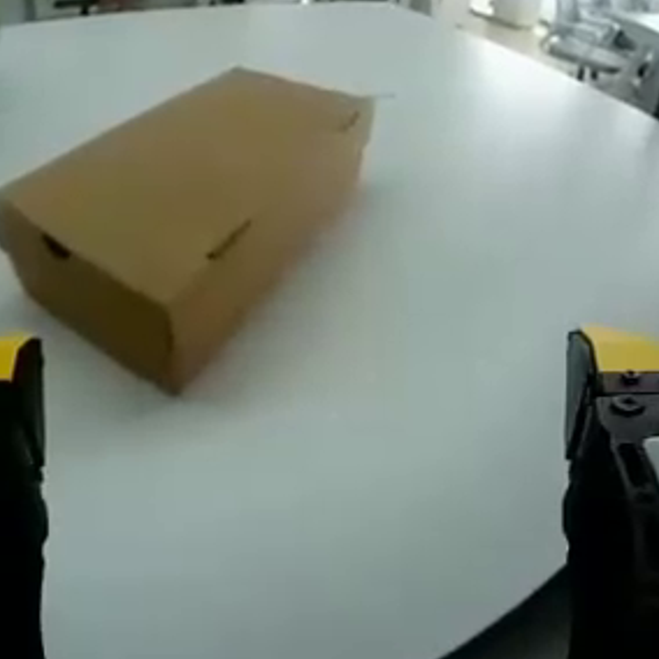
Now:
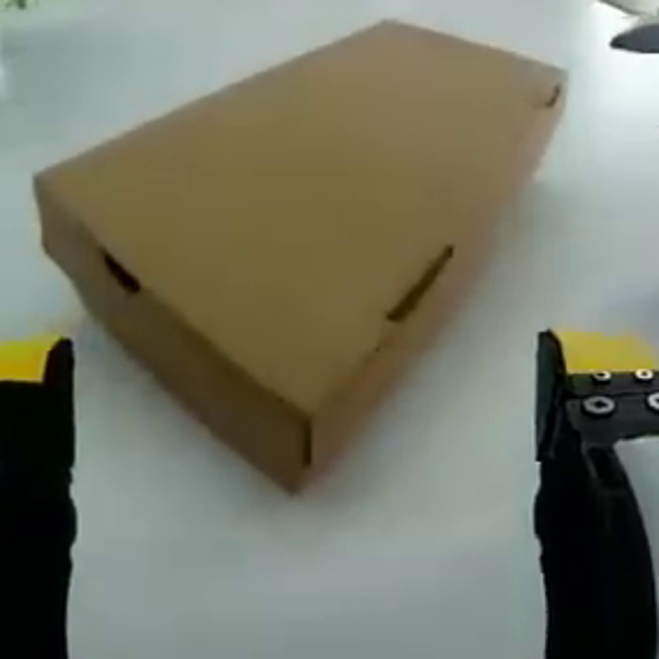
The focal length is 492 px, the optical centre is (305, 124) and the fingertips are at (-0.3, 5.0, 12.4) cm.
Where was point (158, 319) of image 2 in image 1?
[83, 269]
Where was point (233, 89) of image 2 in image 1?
[125, 126]
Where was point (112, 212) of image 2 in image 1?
[54, 210]
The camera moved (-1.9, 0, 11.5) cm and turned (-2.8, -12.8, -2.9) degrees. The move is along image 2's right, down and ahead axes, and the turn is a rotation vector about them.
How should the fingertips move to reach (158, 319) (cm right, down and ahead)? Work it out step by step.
Match in image 1: (83, 269)
Lens distortion: too large to triangulate
Estimated depth ≈ 14.7 cm
Right of the camera ≈ -4.8 cm
Down from the camera ≈ 6.4 cm
From the fingertips = (right, down, depth) − fingertips = (-4.8, 6.4, 14.7) − (-0.3, 5.0, 12.4) = (-4.5, 1.4, 2.3) cm
Is that point where the fingertips would close? no
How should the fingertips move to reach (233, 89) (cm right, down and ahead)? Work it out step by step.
Match in image 1: (125, 126)
Lens distortion: too large to triangulate
Estimated depth ≈ 26.7 cm
Right of the camera = (x − centre x) × depth / focal length = (233 − 305) × 26.7 / 492 = -3.9 cm
Down from the camera = (y − centre y) × depth / focal length = (89 − 124) × 26.7 / 492 = -1.9 cm
From the fingertips = (right, down, depth) − fingertips = (-3.9, -1.9, 26.7) − (-0.3, 5.0, 12.4) = (-3.6, -6.9, 14.3) cm
Is that point where the fingertips would close? no
